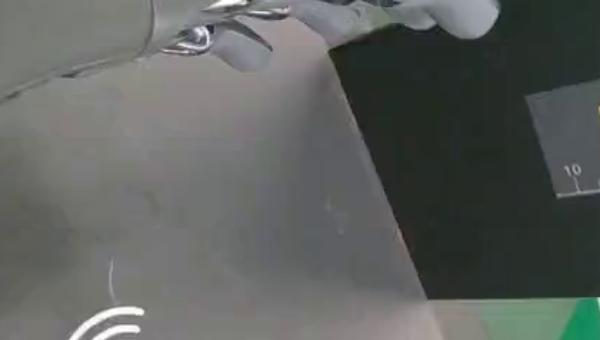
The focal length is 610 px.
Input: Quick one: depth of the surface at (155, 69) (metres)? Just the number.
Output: 0.229
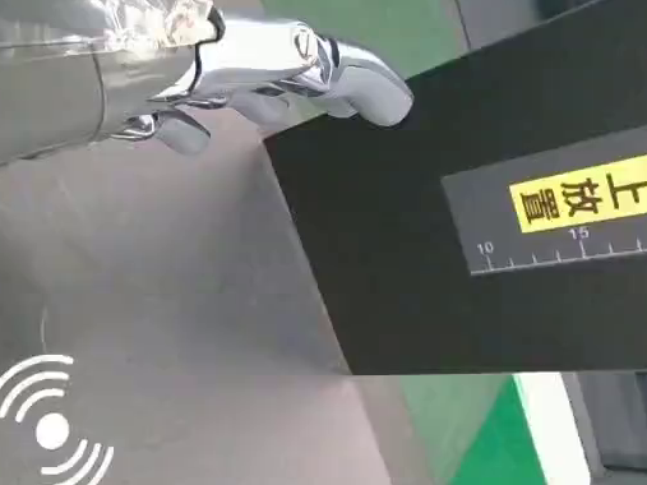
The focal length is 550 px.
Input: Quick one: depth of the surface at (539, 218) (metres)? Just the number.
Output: 0.233
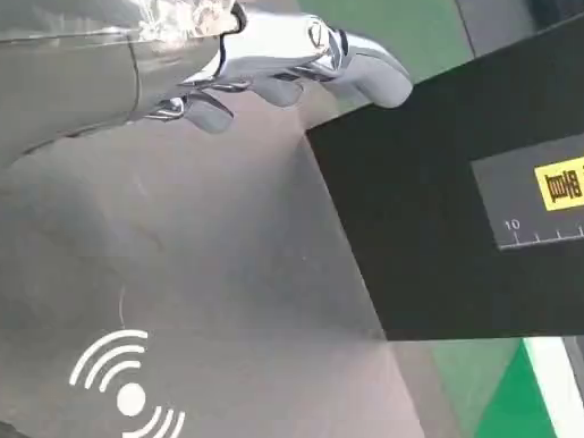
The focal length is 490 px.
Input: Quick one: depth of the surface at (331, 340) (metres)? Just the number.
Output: 0.278
